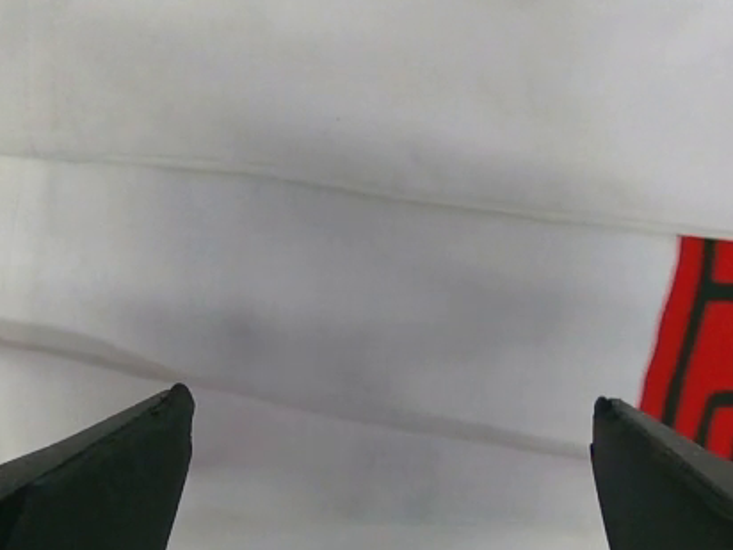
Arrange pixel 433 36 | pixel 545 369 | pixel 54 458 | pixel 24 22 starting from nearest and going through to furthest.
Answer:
pixel 54 458 < pixel 24 22 < pixel 433 36 < pixel 545 369

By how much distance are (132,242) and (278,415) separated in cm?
6.4

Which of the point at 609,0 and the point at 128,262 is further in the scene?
the point at 609,0

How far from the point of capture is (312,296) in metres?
0.21

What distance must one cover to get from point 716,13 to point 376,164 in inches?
4.87

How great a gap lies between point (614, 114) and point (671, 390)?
99mm

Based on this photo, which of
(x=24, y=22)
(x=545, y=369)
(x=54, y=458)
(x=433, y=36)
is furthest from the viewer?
(x=545, y=369)

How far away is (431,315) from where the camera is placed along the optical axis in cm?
21.6

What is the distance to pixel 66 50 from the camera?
184 mm

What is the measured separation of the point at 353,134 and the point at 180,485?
4.25 inches

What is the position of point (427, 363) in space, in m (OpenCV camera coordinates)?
(0.020, 0.028, 0.218)

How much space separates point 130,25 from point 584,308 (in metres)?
0.16

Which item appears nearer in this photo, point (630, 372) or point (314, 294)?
point (314, 294)

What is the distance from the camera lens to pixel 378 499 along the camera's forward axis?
221mm

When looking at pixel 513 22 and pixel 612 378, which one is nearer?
pixel 513 22

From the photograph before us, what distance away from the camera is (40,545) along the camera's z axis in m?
0.09

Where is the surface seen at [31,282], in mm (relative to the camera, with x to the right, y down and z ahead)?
(-88, 2, 190)

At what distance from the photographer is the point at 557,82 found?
215mm

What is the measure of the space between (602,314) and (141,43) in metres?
0.16

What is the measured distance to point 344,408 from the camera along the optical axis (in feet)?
0.70

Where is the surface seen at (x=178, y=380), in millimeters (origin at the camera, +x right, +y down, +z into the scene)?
(-53, 30, 202)

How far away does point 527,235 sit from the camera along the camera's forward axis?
22.0 centimetres

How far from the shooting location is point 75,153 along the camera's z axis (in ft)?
0.62
